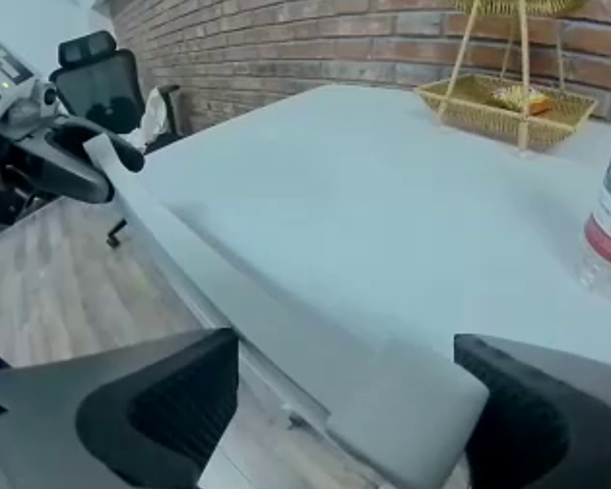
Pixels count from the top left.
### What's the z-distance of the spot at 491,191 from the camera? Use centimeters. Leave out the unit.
27.7

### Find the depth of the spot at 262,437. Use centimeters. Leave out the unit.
81.7

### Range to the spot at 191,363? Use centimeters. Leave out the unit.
7.5

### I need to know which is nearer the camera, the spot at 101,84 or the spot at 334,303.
spot at 334,303

